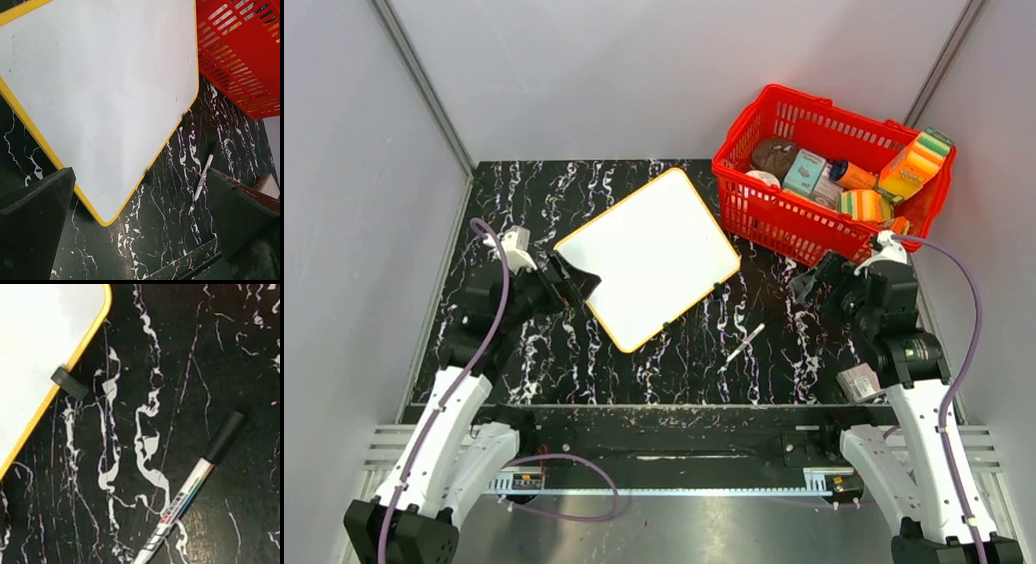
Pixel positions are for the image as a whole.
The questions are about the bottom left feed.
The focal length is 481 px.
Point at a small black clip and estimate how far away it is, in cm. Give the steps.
Location: (70, 383)
Edge pixels: (54, 372), (85, 397)
Span in pixels = sqrt((85 - 54)**2 + (397 - 372)**2) = 40 px
True span ~ 3.2 cm
Distance from the camera = focal length * true span / span in pixels = 481 * 3.2 / 40 = 38.5 cm
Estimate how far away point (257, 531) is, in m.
0.342
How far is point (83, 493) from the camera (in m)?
0.413
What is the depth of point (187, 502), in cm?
36.1
